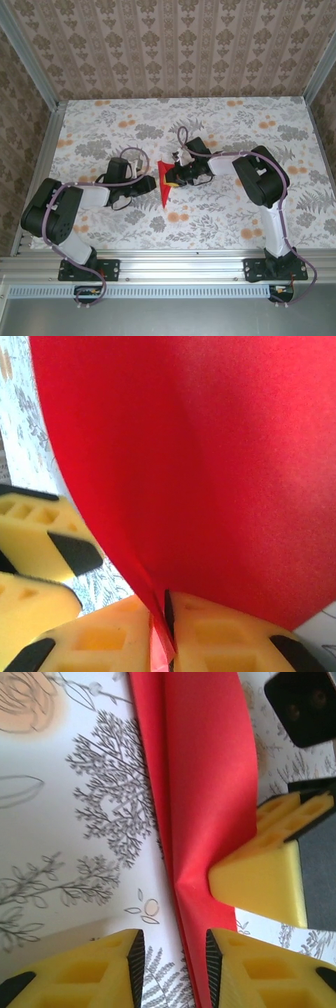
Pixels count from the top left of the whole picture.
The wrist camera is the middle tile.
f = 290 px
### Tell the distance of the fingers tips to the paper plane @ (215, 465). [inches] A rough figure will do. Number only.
2

